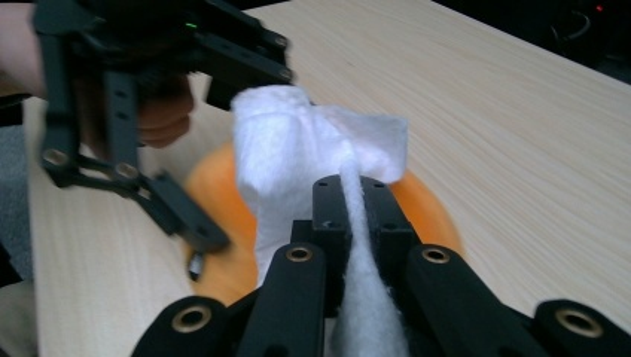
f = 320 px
[request] the depth at the surface at column 563, row 153? I need it in mm. Tell me briefly.
[reply] The distance between the lens and the surface at column 563, row 153 is 298mm.
[request] In this picture, how far from the camera is the surface at column 110, row 298? I need it in mm. Tell me briefly.
[reply] The range from the camera to the surface at column 110, row 298 is 201mm.
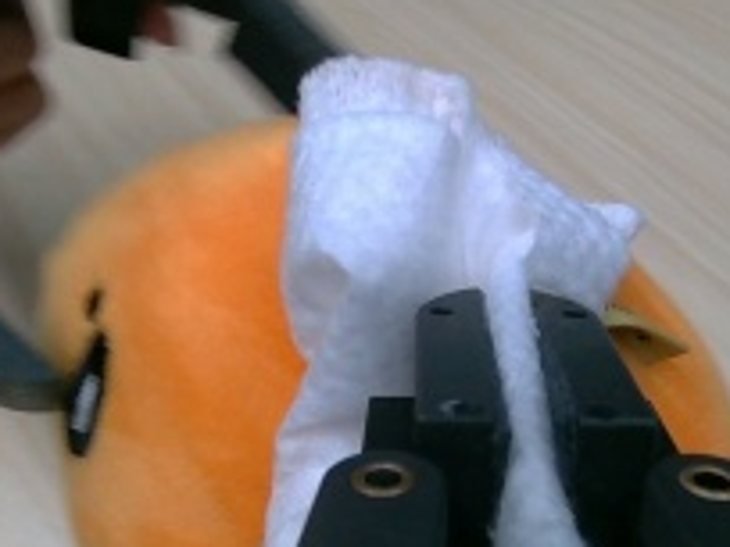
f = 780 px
[request] the depth at the surface at column 191, row 498? I need it in mm. Tell me briefly.
[reply] The distance between the lens and the surface at column 191, row 498 is 114mm.
[request] In this picture, how far from the camera is the surface at column 30, row 26? I need it in mm. Tell me briefly.
[reply] The range from the camera to the surface at column 30, row 26 is 198mm.
